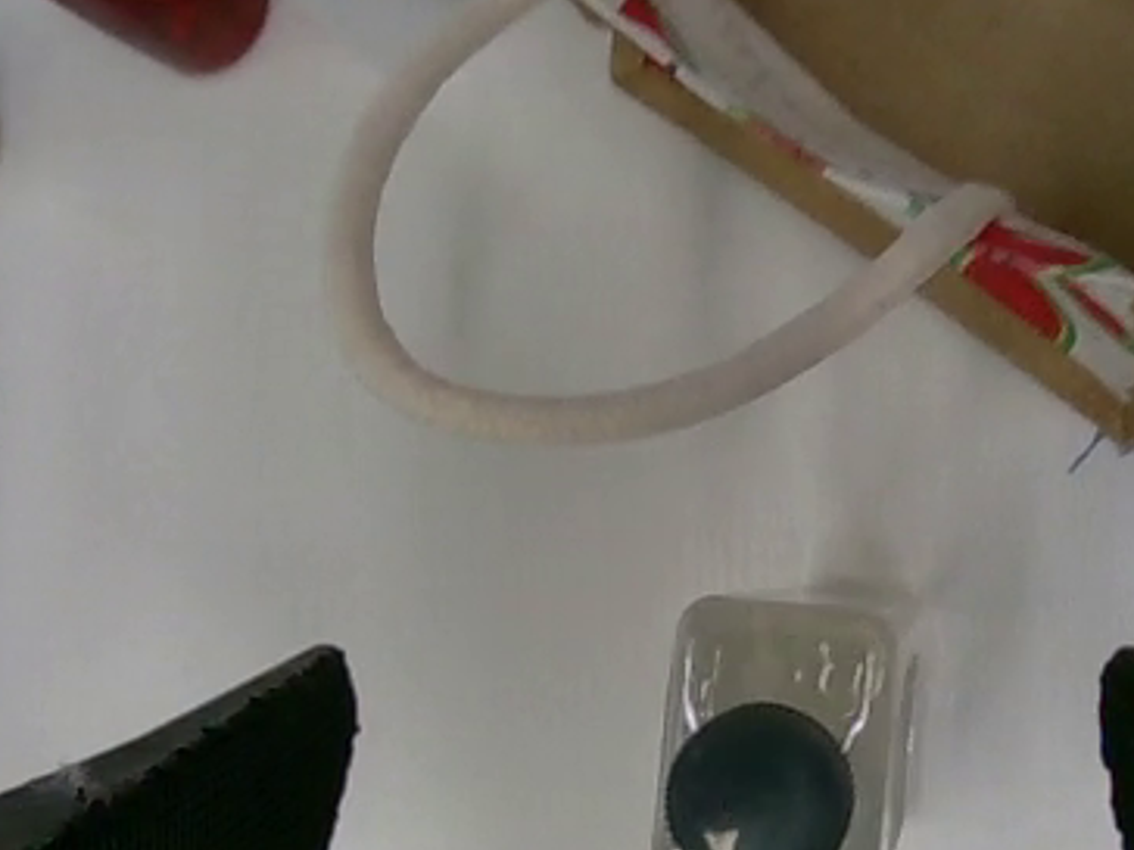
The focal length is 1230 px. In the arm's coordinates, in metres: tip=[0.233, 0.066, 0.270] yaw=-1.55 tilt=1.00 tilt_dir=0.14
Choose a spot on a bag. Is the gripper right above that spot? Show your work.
Bag: pixel (1038, 7)
Going straight down, the gripper lands at: (812, 655)
Error right in the image ~ 0.057 m
Error up in the image ~ 0.210 m
Image right, in the arm's axes = (cos(yaw), sin(yaw)) = (cos(-1.55), sin(-1.55)) = (0.021, -1.000)
Image up, in the arm's axes = (-sin(yaw), cos(yaw)) = (1.000, 0.021)
Move = error right * image right + error up * image up = 0.057 * (0.021, -1.000) + 0.210 * (1.000, 0.021) = (0.211, -0.053) m
Goal = tip + move = (0.233, 0.066) + (0.211, -0.053) = (0.444, 0.013) m
Distance to move = sqrt(0.211**2 + (-0.053)**2) = 0.218 m
Lined up (within 0.02 m)? 0.218 >= 0.02, so no
